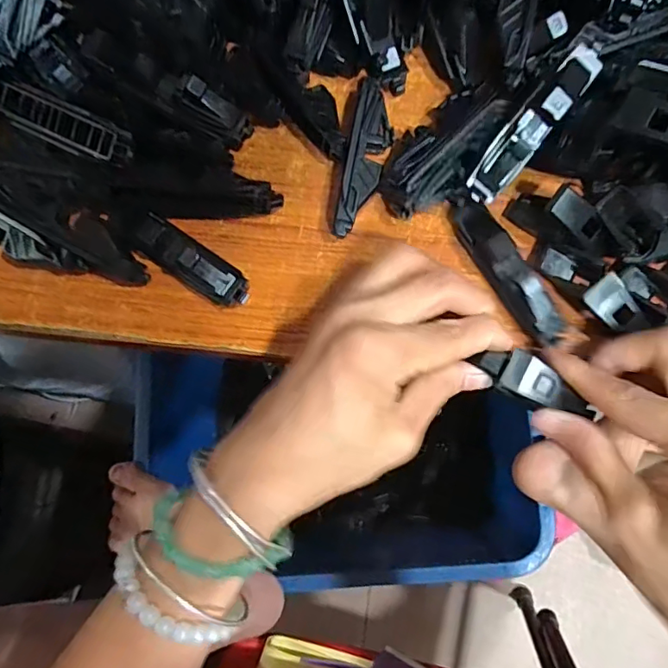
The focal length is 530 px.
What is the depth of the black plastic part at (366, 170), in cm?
25.5
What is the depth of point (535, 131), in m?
0.229
